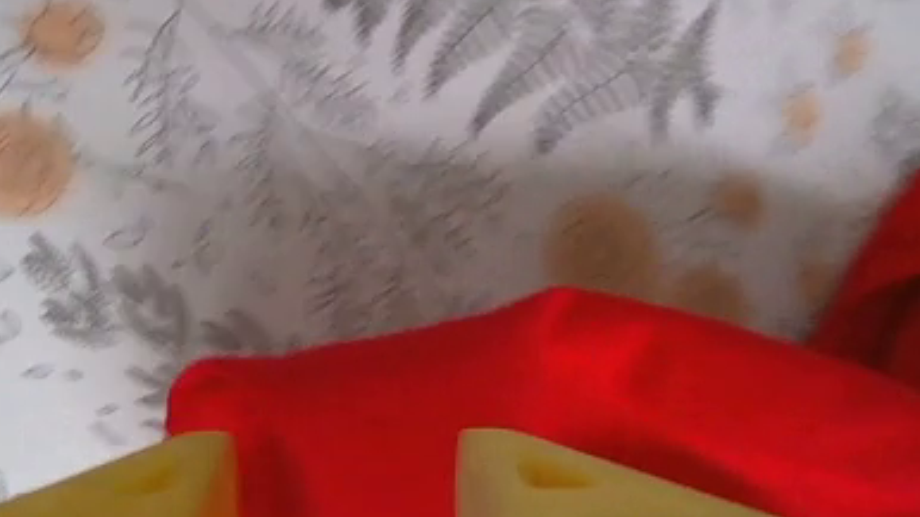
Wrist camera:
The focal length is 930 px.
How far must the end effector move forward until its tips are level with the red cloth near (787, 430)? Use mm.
Something like 92mm.
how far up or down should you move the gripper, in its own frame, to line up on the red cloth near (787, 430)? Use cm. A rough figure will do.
Go 8cm down.
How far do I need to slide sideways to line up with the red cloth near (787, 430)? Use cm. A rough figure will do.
Looks like 10cm right.
